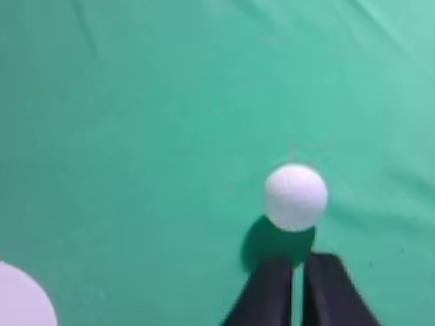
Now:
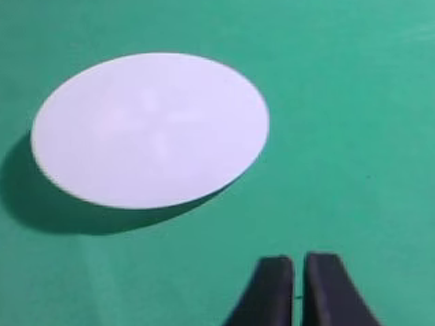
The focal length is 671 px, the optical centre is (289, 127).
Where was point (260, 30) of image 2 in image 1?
[36, 203]
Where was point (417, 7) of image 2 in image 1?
[184, 157]
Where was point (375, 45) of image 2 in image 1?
[149, 210]
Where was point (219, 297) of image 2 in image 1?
out of view
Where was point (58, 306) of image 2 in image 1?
out of view
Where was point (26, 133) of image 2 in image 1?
out of view
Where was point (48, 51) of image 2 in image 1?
out of view
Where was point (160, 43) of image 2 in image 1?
out of view
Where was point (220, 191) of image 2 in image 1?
out of view
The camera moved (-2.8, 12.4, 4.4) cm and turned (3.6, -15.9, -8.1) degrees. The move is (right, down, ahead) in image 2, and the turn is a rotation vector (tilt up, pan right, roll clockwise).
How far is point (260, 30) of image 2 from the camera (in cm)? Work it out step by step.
Same point in image 1: (36, 203)
Lens distortion: small
Corrected for the turn = (36, 203) rotated by (-3.6, 15.9, 8.1) degrees = (221, 218)
Shift in y = 218 - 30 = 188 px
Pixels from centre = 218 - 127 = 91 px
Depth = (focal length · move down - pixels from centre · move ahead) / shift = (671 · 12.4 - 91 · 4.4) / 188 = (8320.4 - 400.4) / 188 = 7920 / 188 = 42.1 cm
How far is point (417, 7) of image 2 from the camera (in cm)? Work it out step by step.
Same point in image 1: (184, 157)
Lens distortion: small
Corrected for the turn = (184, 157) rotated by (-3.6, 15.9, 8.1) degrees = (365, 197)
Shift in y = 197 - 7 = 190 px
Pixels from centre = 197 - 127 = 70 px
Depth = (focal length · move down - pixels from centre · move ahead) / shift = (671 · 12.4 - 70 · 4.4) / 190 = (8320.4 - 308) / 190 = 8012.4 / 190 = 42.2 cm
